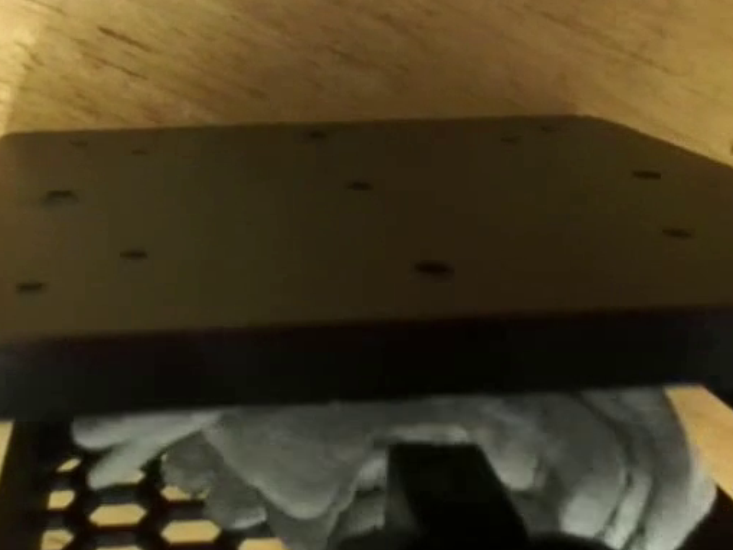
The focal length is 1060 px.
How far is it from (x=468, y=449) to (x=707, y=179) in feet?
0.210

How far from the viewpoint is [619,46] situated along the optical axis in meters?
0.253

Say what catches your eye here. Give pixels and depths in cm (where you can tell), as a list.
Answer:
- cloth (572, 461)
- box (435, 236): 15.1 cm

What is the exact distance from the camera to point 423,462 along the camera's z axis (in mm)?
157

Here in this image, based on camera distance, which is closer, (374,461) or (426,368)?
(426,368)

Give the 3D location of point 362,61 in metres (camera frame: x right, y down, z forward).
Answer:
(-0.001, -0.047, 0.243)

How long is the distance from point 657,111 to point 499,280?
14.4 centimetres

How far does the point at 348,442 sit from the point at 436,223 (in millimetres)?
43

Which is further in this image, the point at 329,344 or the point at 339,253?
the point at 339,253

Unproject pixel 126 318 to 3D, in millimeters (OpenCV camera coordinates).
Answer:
(-27, 5, 115)

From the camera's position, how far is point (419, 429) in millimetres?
178

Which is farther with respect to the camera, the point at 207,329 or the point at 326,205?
the point at 326,205

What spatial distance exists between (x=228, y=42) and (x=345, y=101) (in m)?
0.029

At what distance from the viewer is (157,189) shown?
0.586 ft

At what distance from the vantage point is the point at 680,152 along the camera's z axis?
0.695 feet

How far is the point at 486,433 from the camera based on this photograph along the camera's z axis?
177 mm

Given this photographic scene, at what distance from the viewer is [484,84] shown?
0.819ft

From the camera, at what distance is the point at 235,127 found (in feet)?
0.787
